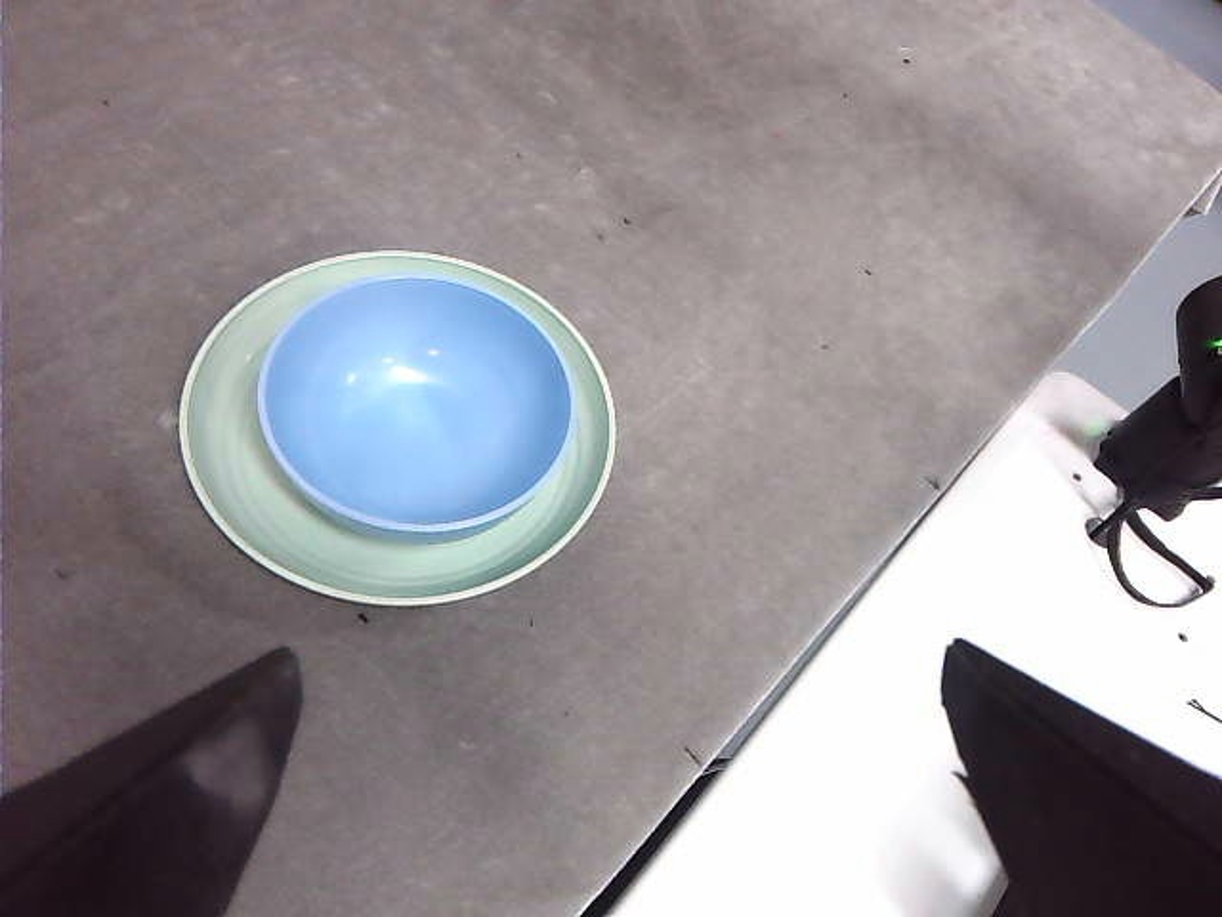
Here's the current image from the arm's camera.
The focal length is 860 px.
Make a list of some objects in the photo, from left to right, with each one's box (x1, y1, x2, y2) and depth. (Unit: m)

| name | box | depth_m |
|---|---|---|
| light green plate | [179, 252, 615, 606] | 0.392 |
| blue bowl | [258, 277, 575, 539] | 0.438 |

